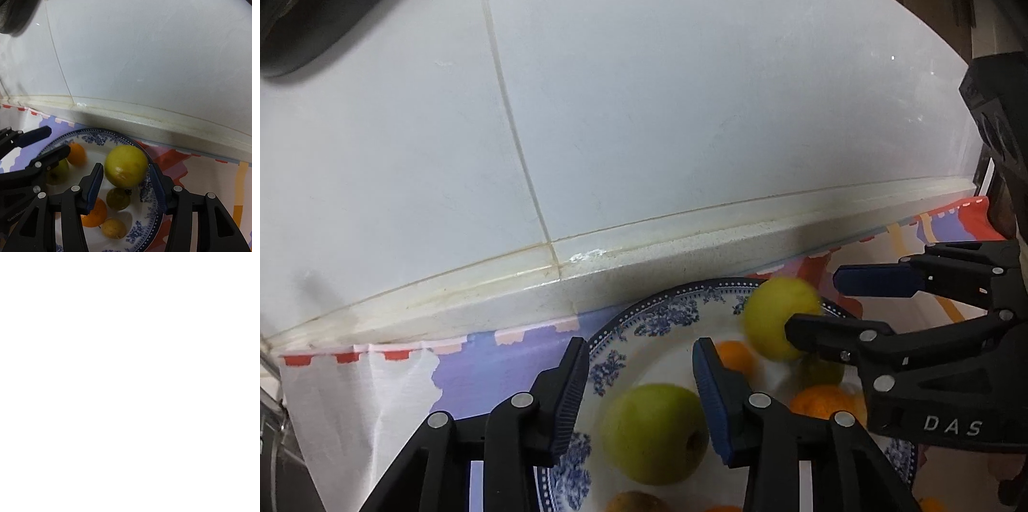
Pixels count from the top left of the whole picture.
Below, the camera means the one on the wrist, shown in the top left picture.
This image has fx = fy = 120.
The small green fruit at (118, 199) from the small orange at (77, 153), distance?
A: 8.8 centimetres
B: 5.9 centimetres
A
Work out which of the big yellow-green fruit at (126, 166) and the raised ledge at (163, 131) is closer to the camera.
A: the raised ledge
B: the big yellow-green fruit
B
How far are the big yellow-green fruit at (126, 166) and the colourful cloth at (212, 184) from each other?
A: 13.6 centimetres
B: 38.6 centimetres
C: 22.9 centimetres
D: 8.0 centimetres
A
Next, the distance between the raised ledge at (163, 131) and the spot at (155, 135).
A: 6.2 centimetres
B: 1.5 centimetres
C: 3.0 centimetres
B
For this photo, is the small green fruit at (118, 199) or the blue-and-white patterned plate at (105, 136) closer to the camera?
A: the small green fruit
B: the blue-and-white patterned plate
A
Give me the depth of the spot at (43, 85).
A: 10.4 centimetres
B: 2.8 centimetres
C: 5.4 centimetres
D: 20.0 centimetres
D
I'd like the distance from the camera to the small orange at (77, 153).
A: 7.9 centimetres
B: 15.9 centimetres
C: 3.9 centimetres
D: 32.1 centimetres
B
